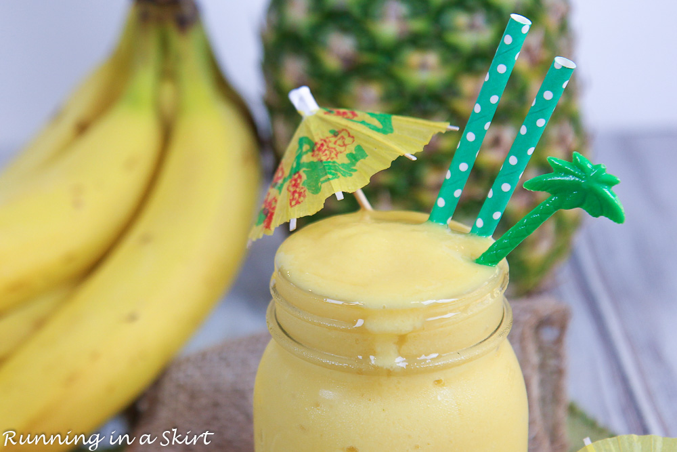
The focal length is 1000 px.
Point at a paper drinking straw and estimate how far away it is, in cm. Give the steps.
Location: (479, 118)
Edge pixels: (437, 221), (522, 16)
Apparent span = √((522 - 437)² + (221 - 16)²) = 222 px
True span ≈ 6.5 cm
Depth = focal length × true span / apparent span = 1000 × 6.5 / 222 = 29.3 cm
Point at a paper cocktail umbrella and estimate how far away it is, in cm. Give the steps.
Location: (334, 158)
Edge pixels: (249, 235), (448, 123)
Apparent span = √((448 - 249)² + (235 - 123)²) = 228 px
True span ≈ 6.9 cm
Depth = focal length × true span / apparent span = 1000 × 6.9 / 228 = 30.3 cm
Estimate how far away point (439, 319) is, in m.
0.276
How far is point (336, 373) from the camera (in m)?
0.285
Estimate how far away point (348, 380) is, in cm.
28.3
